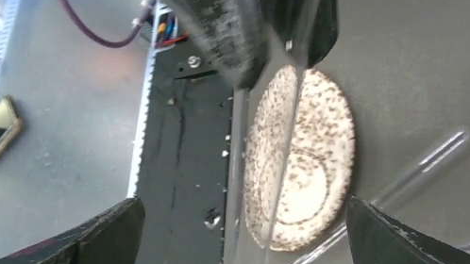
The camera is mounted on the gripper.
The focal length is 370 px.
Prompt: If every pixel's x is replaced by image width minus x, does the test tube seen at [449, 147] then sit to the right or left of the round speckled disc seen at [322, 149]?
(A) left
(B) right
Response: A

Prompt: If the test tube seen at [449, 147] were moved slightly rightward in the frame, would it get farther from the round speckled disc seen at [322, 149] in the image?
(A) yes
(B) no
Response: A

